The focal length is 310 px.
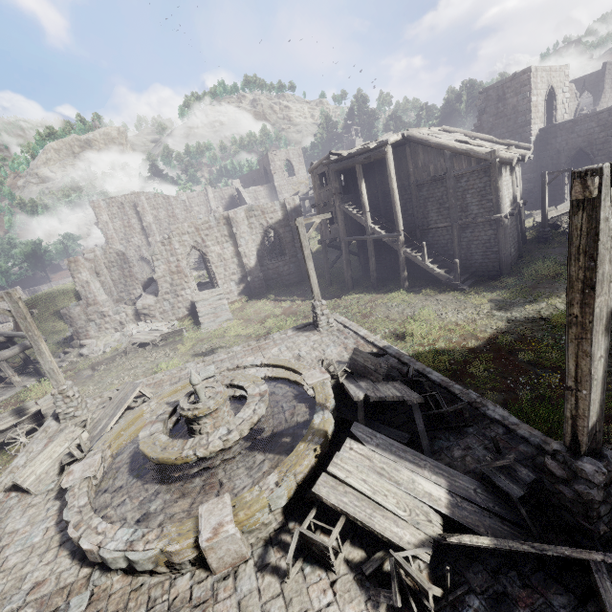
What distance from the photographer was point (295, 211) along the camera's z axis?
2714cm

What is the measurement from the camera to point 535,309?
13.8 meters

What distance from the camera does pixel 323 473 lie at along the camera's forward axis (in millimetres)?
5145

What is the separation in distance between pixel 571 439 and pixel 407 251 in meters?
16.8

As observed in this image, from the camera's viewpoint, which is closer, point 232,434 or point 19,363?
point 232,434

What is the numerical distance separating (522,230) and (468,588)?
22.8 meters

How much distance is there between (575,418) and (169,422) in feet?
26.2

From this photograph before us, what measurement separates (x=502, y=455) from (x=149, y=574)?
20.1 feet

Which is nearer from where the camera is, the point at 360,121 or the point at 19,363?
the point at 19,363

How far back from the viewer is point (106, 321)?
2466 centimetres

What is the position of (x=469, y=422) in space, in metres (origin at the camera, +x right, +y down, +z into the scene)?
(3.48, 2.46, 6.48)

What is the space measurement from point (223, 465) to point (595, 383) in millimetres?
6332

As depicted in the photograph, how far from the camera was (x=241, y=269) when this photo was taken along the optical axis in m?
27.1

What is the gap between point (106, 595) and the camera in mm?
4965

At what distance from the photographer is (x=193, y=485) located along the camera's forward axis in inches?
239

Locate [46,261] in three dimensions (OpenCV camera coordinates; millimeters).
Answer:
(-58012, -9936, 68375)

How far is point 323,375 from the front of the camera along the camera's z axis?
324 inches

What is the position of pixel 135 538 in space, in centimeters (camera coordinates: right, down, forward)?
(-278, 379, 498)

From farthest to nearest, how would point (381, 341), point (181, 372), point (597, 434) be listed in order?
point (181, 372) → point (381, 341) → point (597, 434)

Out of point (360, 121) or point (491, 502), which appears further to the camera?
point (360, 121)

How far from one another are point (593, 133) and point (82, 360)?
41.4 meters

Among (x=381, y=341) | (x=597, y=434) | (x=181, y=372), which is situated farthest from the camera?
(x=181, y=372)

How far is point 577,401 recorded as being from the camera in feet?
12.6
